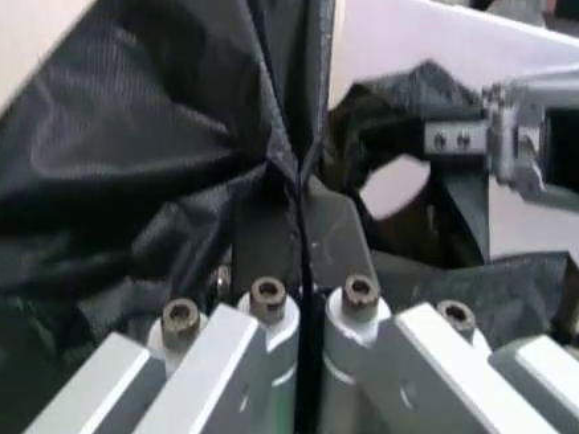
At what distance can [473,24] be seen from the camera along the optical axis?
720 millimetres

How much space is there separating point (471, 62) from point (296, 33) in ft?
2.352

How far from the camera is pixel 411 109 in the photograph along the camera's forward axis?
0.766 ft

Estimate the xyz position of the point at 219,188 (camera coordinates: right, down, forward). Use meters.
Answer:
(-0.020, -0.006, 0.119)

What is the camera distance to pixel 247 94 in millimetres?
112

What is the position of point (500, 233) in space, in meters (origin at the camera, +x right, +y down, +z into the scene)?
(0.384, 0.022, 0.824)

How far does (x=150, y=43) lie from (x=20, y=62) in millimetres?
323

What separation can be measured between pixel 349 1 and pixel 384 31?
88 mm

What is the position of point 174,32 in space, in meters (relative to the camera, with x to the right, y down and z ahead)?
(-0.033, -0.039, 0.118)

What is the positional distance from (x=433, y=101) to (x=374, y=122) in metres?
0.032

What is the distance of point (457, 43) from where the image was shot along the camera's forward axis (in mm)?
751

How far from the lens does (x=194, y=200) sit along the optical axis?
0.394 feet

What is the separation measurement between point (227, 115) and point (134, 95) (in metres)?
0.029

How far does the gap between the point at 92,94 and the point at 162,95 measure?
0.022m

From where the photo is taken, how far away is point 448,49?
76.4 cm

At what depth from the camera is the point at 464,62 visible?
0.757m

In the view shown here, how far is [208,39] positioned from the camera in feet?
0.374

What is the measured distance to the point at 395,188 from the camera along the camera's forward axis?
88.2 cm
